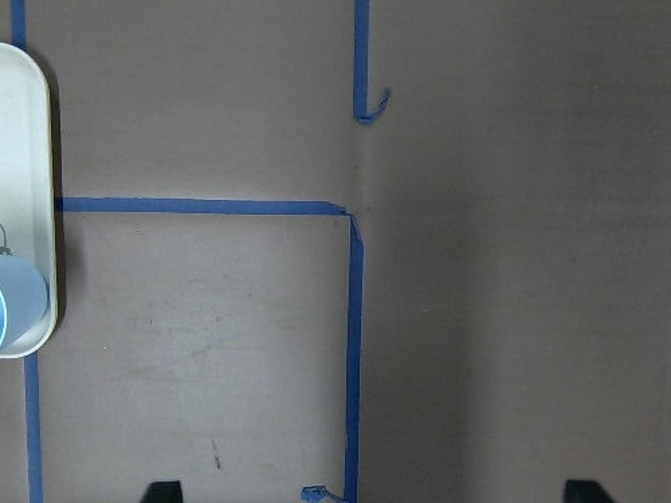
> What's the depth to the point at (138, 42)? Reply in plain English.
The point at (138, 42) has a depth from the camera of 0.440 m.
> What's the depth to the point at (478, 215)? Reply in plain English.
The point at (478, 215) has a depth from the camera of 0.456 m.
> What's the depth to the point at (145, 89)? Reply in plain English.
The point at (145, 89) has a depth from the camera of 0.443 m.
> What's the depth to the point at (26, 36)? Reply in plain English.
The point at (26, 36) has a depth from the camera of 0.438 m.
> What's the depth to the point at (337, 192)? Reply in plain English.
The point at (337, 192) has a depth from the camera of 0.453 m.
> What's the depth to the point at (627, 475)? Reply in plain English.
The point at (627, 475) has a depth from the camera of 0.478 m.
